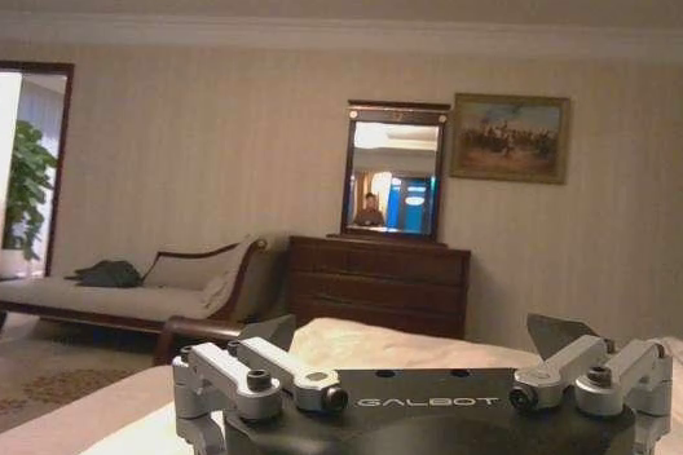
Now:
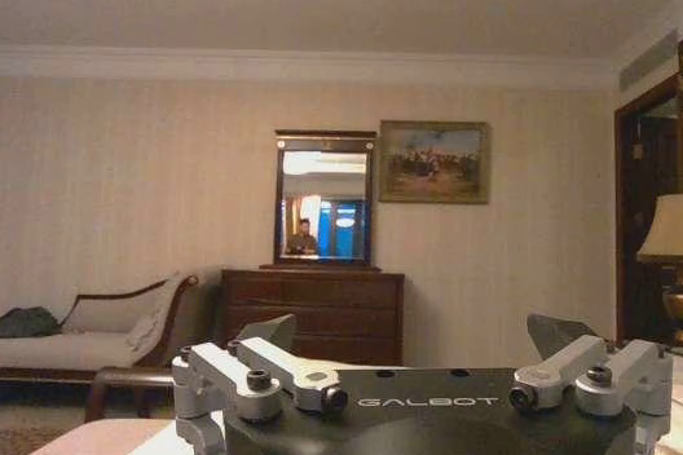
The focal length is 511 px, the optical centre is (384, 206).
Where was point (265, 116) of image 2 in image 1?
[339, 87]
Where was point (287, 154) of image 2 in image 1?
[359, 125]
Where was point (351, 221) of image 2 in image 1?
[420, 199]
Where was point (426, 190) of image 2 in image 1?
[499, 167]
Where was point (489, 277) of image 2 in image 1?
[561, 260]
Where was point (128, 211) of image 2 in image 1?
[206, 175]
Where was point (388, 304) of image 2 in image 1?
[453, 281]
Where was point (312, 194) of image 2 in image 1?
[383, 170]
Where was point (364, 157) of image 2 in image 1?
[436, 130]
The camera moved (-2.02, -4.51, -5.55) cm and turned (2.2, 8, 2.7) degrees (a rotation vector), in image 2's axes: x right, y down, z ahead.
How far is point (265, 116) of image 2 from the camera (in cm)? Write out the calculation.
Same point in image 1: (339, 87)
Lens distortion: small
With the camera's turn undone = (339, 87) rotated by (-2.2, -8, -2.7) degrees = (261, 109)
Shift in y = 109 - 116 = -7 px, too small to triangulate
Estimated depth: about 365.6 cm
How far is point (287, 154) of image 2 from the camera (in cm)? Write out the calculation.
Same point in image 1: (359, 125)
Lens distortion: small
With the camera's turn undone = (359, 125) rotated by (-2.2, -8, -2.7) degrees = (283, 147)
Shift in y = 147 - 154 = -7 px, too small to triangulate
Estimated depth: about 359.5 cm
